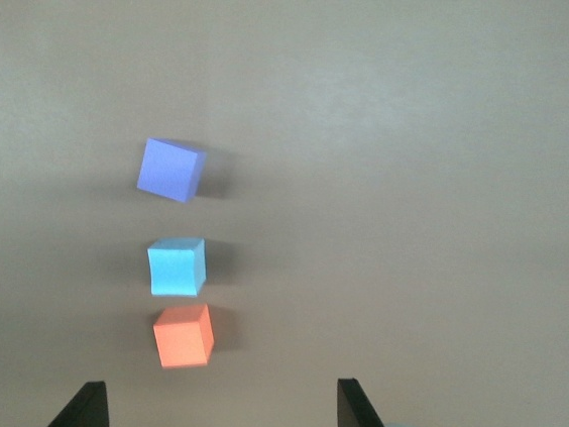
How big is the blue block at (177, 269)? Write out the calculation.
Actual size ~ 7.9 cm
Edge pixels: (177, 238), (177, 296)
Size in pixels = 296 - 238 = 58 px
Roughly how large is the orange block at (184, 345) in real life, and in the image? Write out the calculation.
Actual size ~ 8.7 cm
Edge pixels: (180, 306), (187, 367)
Size in pixels = sqrt((187 - 180)**2 + (367 - 306)**2) = 61 px
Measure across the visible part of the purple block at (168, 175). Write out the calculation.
Actual size ~ 6.8 cm
Edge pixels: (163, 197), (178, 143)
Size in pixels = sqrt((178 - 163)**2 + (197 - 143)**2) = 56 px
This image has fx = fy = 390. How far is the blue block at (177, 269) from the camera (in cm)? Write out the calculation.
Distance = focal length * actual size / size in pixels = 390 * 7.9 / 58 = 53.1 cm
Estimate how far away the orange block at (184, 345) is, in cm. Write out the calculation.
Distance = focal length * actual size / size in pixels = 390 * 8.7 / 61 = 55.6 cm
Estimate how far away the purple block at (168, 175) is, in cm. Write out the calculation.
Distance = focal length * actual size / size in pixels = 390 * 6.8 / 56 = 47.4 cm
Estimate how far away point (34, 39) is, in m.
0.497
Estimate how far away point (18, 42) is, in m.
0.500
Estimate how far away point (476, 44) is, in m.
0.458
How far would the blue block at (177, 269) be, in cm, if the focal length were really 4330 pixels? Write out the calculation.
Distance = focal length * actual size / size in pixels = 4330 * 7.9 / 58 = 589.8 cm
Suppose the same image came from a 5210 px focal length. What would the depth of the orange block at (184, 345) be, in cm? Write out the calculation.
Distance = focal length * actual size / size in pixels = 5210 * 8.7 / 61 = 743.1 cm
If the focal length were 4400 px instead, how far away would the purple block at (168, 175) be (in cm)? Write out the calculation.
Distance = focal length * actual size / size in pixels = 4400 * 6.8 / 56 = 534.3 cm
